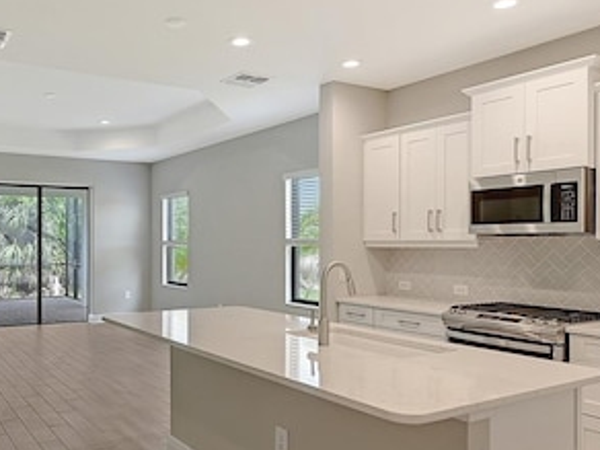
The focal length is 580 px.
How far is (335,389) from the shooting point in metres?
1.90

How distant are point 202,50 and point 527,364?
9.45 ft

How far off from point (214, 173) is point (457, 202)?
4126mm

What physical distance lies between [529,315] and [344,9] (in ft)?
7.07

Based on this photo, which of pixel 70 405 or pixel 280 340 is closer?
pixel 280 340

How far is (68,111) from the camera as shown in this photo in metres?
6.99

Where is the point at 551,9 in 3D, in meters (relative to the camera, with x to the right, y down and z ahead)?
(1.40, -1.25, 3.83)

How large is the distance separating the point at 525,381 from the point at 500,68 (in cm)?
310

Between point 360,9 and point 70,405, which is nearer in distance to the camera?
point 360,9

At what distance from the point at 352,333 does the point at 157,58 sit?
8.25ft

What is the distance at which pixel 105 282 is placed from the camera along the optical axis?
9.14 m

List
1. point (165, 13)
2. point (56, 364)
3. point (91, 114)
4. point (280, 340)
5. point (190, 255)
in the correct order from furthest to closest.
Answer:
point (190, 255), point (91, 114), point (56, 364), point (165, 13), point (280, 340)

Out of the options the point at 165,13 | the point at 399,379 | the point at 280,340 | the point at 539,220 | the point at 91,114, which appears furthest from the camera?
the point at 91,114

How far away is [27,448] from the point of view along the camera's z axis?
11.1 ft

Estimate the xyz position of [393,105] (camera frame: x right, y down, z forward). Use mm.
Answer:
(758, -1045, 5470)

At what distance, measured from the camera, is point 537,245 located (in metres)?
4.47

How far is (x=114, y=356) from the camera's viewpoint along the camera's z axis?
628cm

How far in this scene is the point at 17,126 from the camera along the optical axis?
303 inches

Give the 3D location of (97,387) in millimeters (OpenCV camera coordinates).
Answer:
(-1823, 1465, 4948)

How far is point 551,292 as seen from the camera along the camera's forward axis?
4374 millimetres

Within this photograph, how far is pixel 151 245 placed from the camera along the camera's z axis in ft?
31.8

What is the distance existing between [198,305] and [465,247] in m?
4.51
